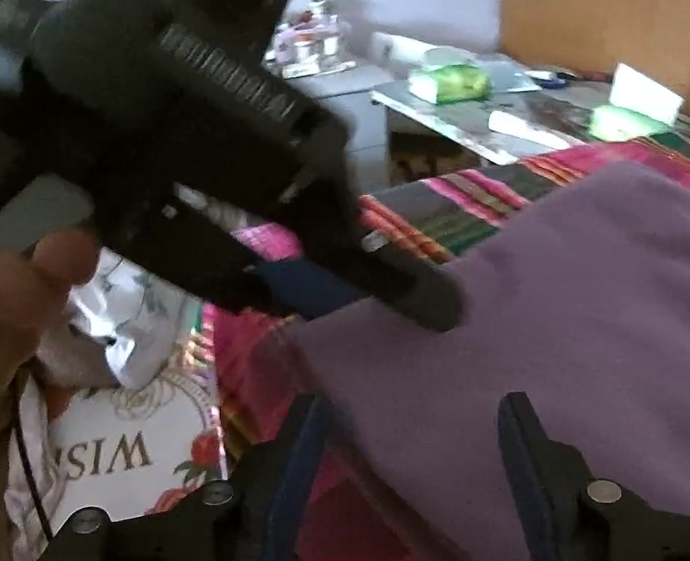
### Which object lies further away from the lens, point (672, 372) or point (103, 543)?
point (672, 372)

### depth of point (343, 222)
5.0 in

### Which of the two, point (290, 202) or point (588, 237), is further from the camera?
point (588, 237)

